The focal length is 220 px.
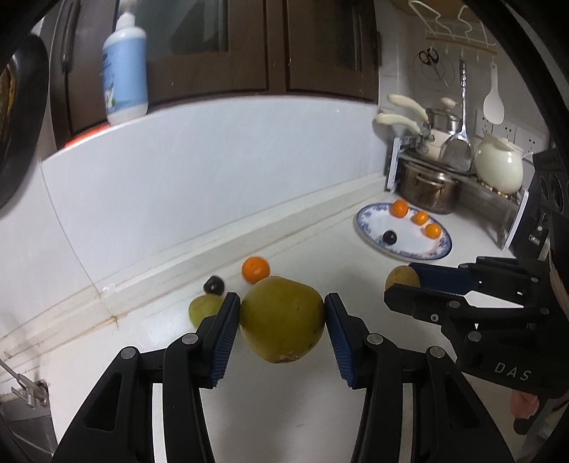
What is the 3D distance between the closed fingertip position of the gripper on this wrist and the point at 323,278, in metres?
0.191

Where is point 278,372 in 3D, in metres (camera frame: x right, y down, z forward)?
(-0.004, 0.137, 0.199)

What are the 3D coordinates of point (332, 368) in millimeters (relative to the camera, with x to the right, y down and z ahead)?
(53, 135, 199)

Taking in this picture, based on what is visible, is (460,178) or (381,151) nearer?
(460,178)

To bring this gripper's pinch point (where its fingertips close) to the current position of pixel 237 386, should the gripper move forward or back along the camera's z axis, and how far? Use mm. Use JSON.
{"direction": "forward", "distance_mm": 54}

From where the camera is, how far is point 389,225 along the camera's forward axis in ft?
1.377

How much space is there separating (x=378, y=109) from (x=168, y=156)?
47.4 cm

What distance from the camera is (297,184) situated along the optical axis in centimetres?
37.9

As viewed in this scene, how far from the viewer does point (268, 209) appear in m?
0.364

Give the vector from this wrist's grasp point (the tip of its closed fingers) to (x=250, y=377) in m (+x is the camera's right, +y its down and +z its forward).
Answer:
(-0.033, 0.107, 0.063)

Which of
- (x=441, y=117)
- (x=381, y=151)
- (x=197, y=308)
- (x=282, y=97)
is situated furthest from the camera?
(x=381, y=151)

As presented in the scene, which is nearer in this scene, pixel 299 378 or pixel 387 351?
pixel 387 351

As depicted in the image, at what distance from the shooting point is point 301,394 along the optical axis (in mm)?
178

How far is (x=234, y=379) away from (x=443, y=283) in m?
0.211

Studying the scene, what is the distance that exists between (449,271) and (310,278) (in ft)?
0.699

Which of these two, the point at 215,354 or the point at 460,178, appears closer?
the point at 215,354

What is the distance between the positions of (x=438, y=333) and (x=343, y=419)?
165 millimetres

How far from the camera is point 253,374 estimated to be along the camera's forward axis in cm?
19.8

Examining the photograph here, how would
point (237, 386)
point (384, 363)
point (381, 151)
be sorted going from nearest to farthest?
1. point (384, 363)
2. point (237, 386)
3. point (381, 151)

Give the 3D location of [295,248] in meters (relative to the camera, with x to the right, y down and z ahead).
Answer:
(0.023, 0.013, 0.370)

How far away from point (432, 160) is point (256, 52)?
1.529ft

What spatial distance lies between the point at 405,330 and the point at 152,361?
27.0 cm

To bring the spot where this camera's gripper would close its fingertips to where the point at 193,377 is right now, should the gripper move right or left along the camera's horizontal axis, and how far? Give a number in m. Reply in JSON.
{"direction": "left", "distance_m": 0.030}

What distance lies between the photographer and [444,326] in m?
0.077

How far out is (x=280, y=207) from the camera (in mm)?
376

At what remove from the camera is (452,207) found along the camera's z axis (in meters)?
0.452

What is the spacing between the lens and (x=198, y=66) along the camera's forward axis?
23.0 cm
